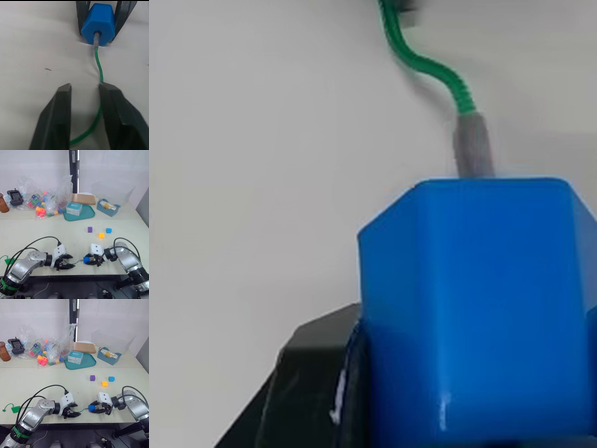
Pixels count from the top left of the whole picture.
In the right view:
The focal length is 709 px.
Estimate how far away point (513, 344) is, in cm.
7.7
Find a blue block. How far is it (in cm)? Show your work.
Pixel: (485, 328)
Edges: (475, 180), (494, 443)
Apparent size = √((494 − 475)² + (443 − 180)²) = 264 px
Real size ≈ 3.0 cm
Distance = focal length × real size ÷ apparent size = 709 × 3.0 ÷ 264 = 8.1 cm
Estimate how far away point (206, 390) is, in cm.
10.0
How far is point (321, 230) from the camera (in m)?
0.11
